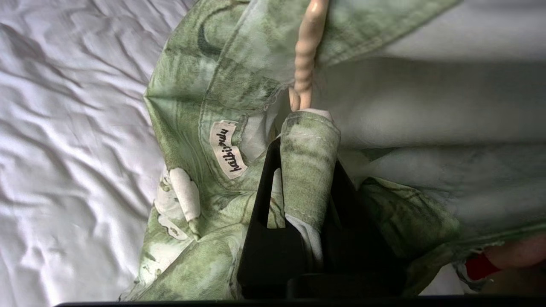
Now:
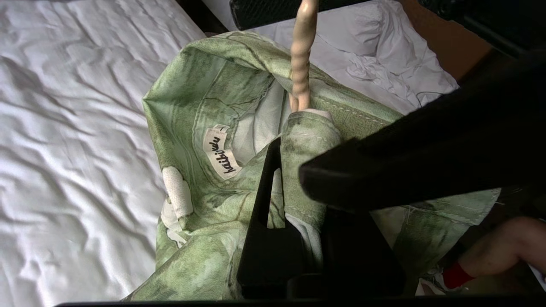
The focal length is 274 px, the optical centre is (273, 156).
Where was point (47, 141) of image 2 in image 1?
[51, 115]
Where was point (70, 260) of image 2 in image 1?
[76, 247]
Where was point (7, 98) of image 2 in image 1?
[5, 67]
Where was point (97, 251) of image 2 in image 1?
[107, 238]
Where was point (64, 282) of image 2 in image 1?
[70, 272]
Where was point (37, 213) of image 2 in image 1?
[39, 194]
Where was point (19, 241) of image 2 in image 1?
[20, 225]
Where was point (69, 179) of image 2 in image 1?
[75, 157]
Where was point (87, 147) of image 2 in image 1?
[94, 123]
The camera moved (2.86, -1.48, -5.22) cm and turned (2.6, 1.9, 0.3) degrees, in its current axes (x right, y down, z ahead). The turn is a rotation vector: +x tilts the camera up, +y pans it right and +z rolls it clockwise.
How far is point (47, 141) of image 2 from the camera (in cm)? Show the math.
In image 1: (51, 115)
Lens distortion: small
Corrected for the turn = (51, 115) rotated by (-2.6, -1.9, -0.3) degrees = (37, 128)
Disparity in y = 128 - 141 = -13 px
Pixels from centre = 128 - 156 = -28 px
Depth = (focal length * move down - pixels from centre * move ahead) / disparity = (274 * (-1.48) - (-28) * (-5.22)) / (-13) = (-405.52 - 146.16) / (-13) = -551.68 / (-13) = 42.4 cm
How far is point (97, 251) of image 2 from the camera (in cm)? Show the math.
In image 1: (107, 238)
Lens distortion: small
Corrected for the turn = (107, 238) rotated by (-2.6, -1.9, -0.3) degrees = (92, 255)
Disparity in x = 92 - 97 = -5 px, too small to triangulate
Estimated depth ~ 35.9 cm
